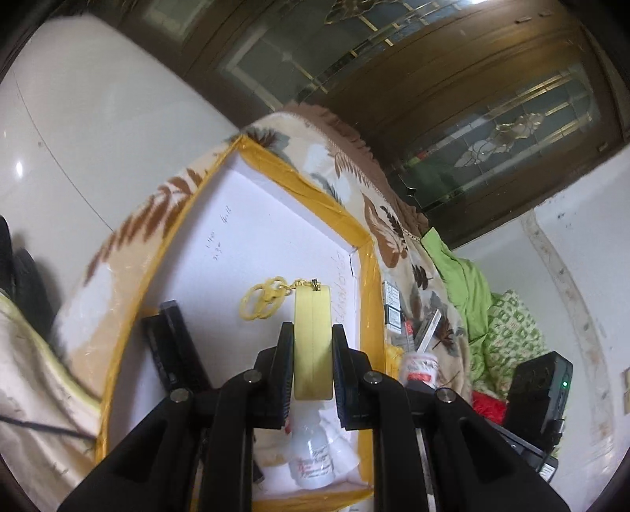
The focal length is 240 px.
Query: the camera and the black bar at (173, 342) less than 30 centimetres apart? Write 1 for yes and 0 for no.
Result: 1
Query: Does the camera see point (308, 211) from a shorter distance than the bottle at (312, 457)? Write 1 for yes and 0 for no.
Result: 0
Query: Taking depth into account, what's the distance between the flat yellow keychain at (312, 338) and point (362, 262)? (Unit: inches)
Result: 8.8 inches
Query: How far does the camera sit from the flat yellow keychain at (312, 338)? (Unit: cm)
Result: 10.5 centimetres
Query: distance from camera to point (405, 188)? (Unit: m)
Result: 1.030 metres
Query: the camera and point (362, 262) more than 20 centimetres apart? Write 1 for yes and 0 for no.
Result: 1
